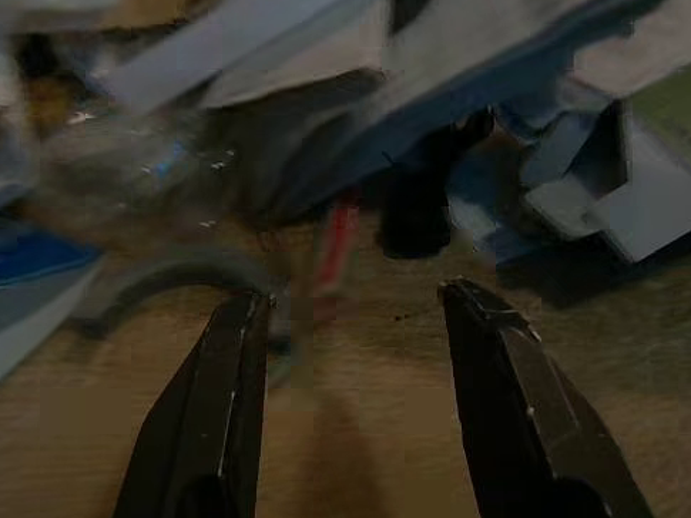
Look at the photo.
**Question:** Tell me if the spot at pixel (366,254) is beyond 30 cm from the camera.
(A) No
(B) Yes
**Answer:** A

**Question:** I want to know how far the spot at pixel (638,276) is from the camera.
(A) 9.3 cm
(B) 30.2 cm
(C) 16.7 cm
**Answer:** C

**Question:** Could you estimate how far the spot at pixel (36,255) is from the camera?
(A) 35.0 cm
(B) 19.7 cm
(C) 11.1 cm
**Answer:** B

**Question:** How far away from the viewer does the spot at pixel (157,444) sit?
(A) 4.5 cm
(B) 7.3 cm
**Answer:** B

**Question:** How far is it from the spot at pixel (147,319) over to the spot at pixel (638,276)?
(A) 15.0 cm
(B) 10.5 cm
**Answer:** A

